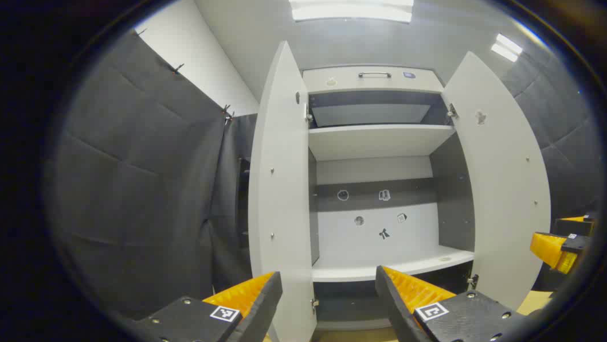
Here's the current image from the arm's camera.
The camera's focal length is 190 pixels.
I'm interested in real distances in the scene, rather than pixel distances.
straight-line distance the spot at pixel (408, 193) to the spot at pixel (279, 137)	20.8 in
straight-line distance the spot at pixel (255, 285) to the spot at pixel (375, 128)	18.9 in
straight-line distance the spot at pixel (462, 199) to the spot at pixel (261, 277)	22.1 in
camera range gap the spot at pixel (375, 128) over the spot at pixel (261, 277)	13.2 in
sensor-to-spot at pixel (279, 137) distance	11.6 in
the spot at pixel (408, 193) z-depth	22.8 in
